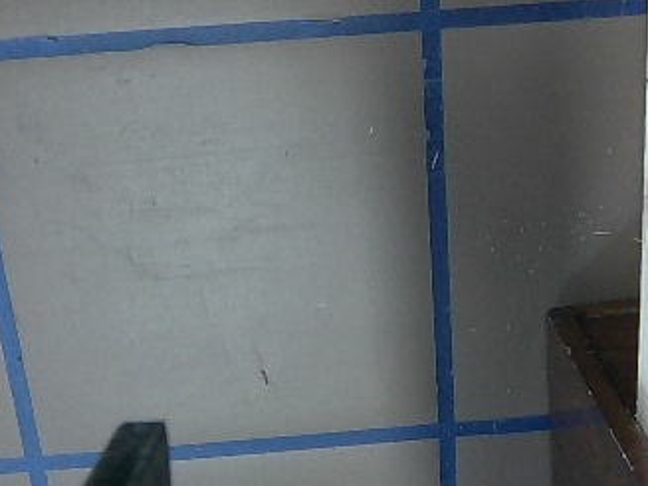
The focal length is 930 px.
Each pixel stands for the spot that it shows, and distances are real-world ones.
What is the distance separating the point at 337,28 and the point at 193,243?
13.6 centimetres

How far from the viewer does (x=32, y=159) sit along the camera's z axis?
48.0 cm

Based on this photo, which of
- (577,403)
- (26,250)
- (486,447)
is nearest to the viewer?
(577,403)

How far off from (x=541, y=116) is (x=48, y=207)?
25.9cm

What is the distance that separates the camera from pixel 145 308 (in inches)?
19.95

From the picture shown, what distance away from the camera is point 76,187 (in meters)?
0.48

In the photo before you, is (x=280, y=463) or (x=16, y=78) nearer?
(x=16, y=78)

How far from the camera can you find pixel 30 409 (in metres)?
0.53

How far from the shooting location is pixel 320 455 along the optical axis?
536 mm

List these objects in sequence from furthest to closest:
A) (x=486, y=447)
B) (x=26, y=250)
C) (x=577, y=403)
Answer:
(x=486, y=447), (x=26, y=250), (x=577, y=403)

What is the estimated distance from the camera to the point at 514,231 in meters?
0.49

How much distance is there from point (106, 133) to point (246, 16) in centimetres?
9.3

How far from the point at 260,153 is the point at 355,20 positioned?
0.273ft

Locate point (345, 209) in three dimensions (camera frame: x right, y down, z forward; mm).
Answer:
(12, -18, 487)

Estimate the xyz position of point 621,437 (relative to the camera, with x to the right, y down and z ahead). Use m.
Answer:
(0.123, 0.081, 0.381)

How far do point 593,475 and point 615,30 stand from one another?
21.7cm

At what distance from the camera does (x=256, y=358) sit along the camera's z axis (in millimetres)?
516

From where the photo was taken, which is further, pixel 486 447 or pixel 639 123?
pixel 486 447

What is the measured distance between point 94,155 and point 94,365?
11.9cm

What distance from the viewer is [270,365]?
518mm

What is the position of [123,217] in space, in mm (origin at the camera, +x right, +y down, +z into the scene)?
(-104, -14, 489)

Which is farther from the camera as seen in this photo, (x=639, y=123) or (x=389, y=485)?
(x=389, y=485)

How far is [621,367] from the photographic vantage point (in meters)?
0.43
